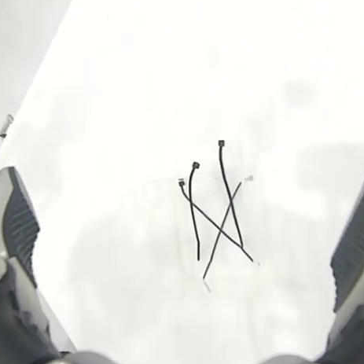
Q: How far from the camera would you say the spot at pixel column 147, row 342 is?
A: 0.349 meters
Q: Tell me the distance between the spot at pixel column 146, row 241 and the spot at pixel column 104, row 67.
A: 0.190 meters
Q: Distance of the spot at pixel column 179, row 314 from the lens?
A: 0.329 meters
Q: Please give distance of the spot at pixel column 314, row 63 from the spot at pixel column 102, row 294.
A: 0.301 meters
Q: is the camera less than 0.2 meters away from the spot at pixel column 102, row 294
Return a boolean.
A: false
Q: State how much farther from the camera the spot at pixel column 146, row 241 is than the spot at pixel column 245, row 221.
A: 0.053 meters
